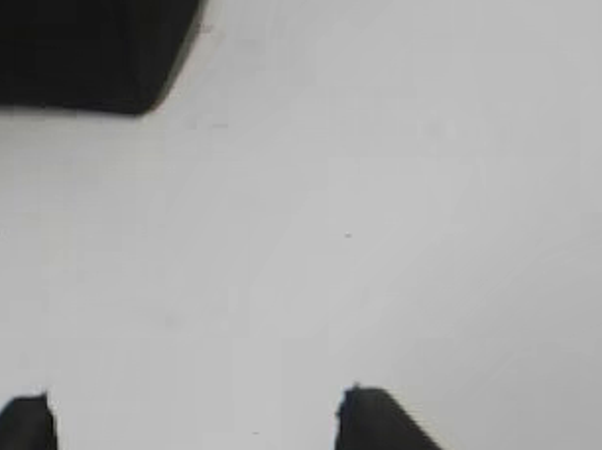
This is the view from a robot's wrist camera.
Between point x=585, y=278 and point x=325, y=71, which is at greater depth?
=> point x=325, y=71
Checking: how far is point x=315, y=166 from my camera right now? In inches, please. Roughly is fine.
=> 16
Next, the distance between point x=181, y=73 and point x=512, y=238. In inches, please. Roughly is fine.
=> 6
